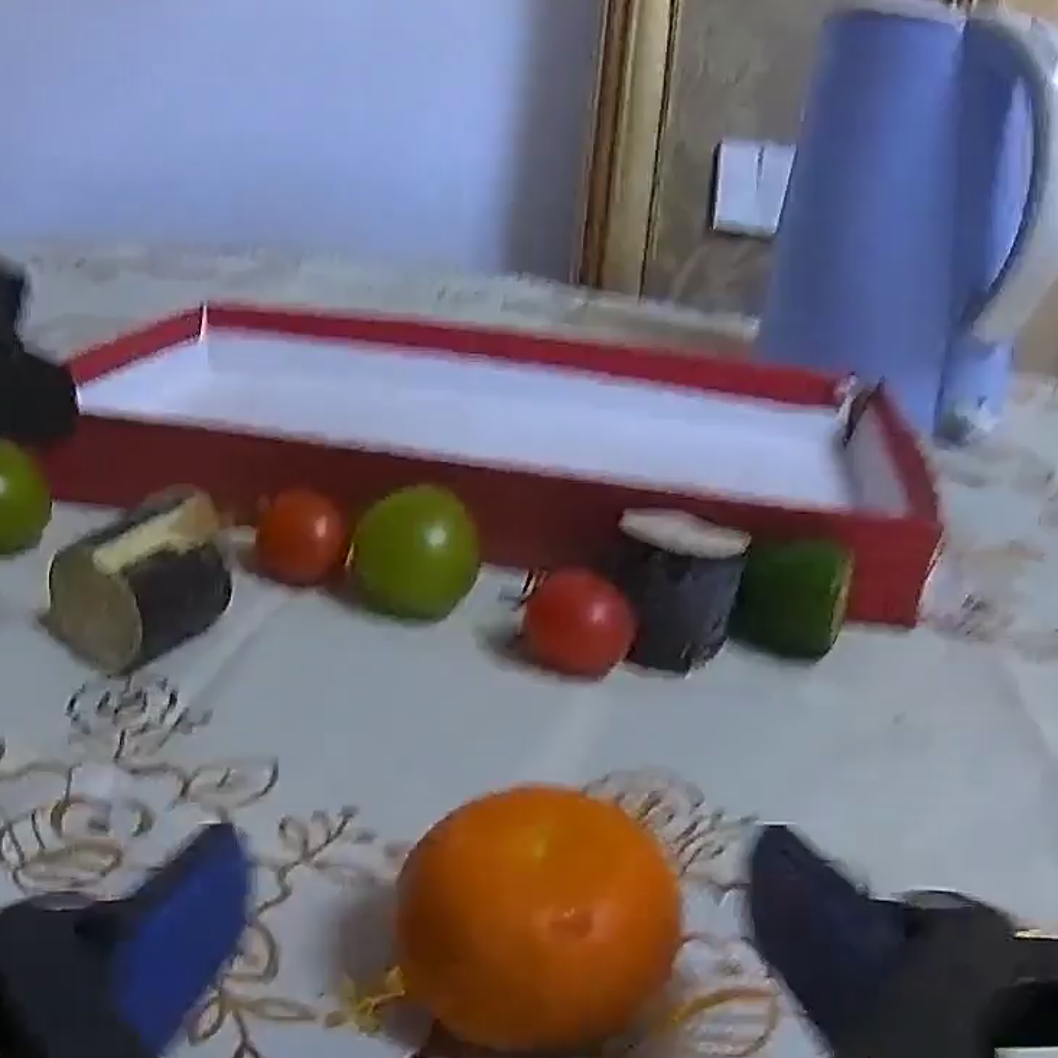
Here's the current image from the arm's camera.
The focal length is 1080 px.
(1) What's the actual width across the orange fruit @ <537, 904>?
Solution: approx. 4.3 cm
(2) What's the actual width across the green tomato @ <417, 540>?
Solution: approx. 3.4 cm
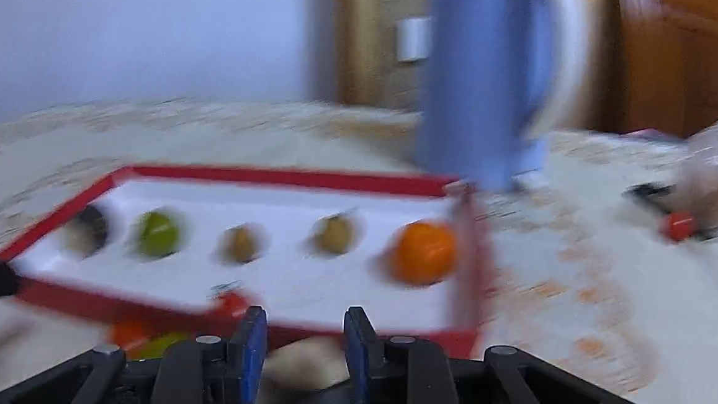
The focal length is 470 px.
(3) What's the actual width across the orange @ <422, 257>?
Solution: approx. 4.2 cm
